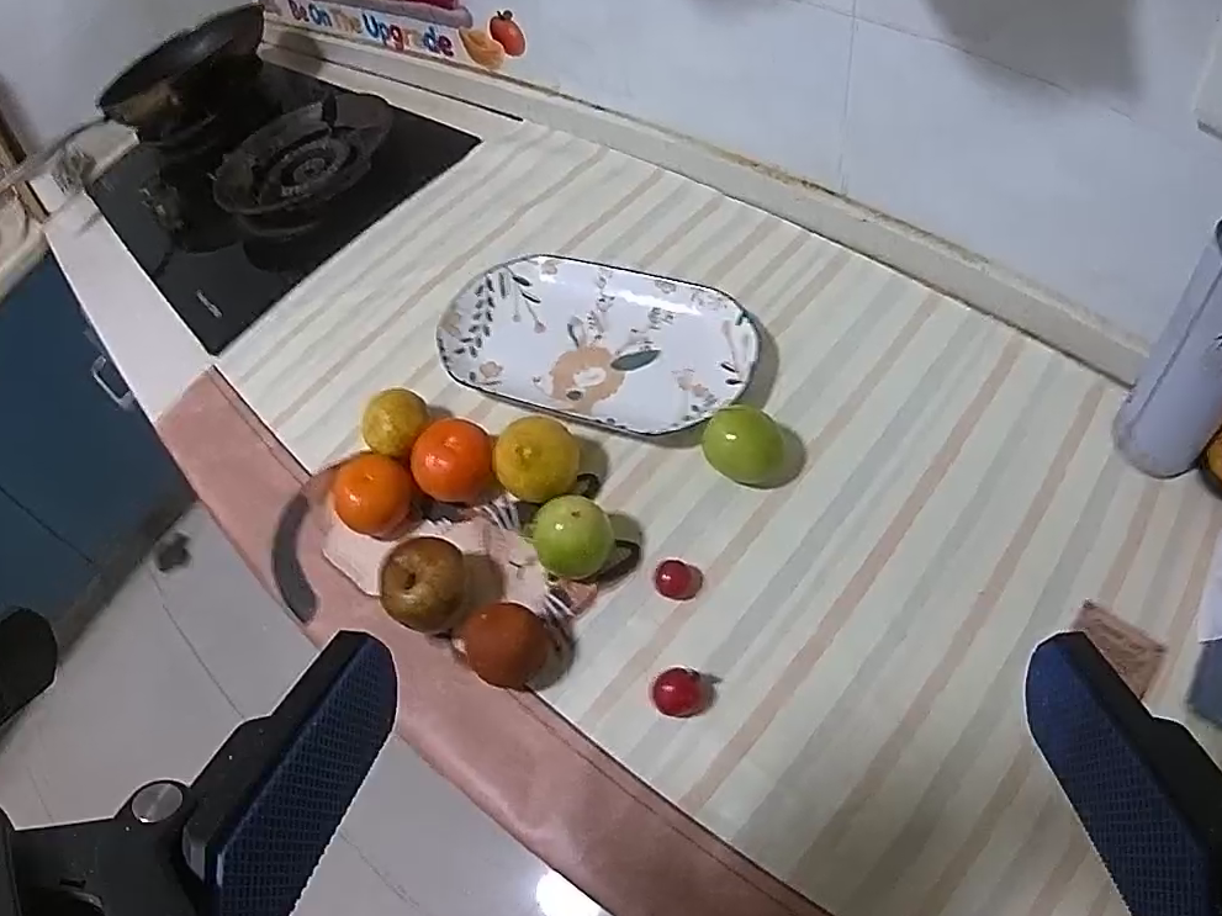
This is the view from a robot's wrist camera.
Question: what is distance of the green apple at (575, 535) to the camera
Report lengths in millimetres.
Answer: 484 millimetres

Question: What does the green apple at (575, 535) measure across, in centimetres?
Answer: 5.6 centimetres

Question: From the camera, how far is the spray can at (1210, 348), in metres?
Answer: 0.427 metres

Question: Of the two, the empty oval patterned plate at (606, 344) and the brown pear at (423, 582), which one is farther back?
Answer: The empty oval patterned plate

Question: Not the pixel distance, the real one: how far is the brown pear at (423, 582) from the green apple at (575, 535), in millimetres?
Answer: 105 millimetres

